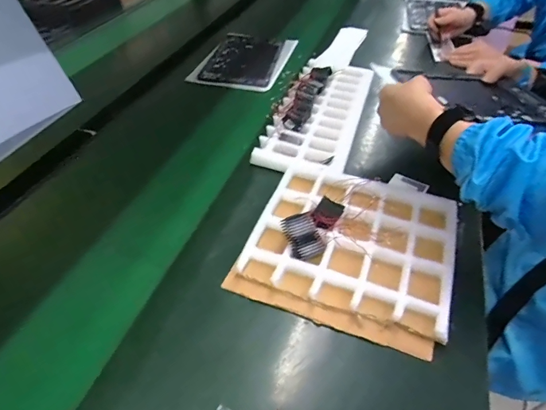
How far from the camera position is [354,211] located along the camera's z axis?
1.697ft

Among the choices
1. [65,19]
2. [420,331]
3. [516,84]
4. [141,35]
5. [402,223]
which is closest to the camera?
[420,331]

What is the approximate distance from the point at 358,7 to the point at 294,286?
120.7cm

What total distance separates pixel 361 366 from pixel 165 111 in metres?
0.690

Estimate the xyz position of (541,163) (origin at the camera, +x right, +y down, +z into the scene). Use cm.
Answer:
(24.4, -3.8, 33.5)

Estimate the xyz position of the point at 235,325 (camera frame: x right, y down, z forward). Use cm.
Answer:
(-4.8, 15.5, 47.3)

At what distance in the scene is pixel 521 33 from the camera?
1.020 m

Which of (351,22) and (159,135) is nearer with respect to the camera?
(159,135)

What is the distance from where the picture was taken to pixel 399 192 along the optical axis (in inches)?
21.61

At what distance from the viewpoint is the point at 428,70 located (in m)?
0.976

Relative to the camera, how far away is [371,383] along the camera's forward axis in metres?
0.401

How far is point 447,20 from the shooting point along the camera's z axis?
95.7 centimetres

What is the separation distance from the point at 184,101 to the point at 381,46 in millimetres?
811

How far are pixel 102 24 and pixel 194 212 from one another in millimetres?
1000

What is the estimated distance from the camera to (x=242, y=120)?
0.765 m

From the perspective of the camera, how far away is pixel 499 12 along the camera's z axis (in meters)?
0.970

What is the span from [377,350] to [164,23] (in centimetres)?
110.2

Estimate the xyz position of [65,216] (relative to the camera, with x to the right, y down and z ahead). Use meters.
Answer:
(-0.371, 0.021, 0.660)

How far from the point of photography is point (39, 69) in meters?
0.557

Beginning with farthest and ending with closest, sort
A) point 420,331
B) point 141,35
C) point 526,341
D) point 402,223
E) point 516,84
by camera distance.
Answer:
point 141,35 > point 516,84 > point 526,341 > point 402,223 > point 420,331

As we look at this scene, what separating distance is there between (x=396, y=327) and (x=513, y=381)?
0.384m

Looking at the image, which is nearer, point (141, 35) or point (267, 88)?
point (267, 88)

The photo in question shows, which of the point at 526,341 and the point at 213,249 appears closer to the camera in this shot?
the point at 213,249
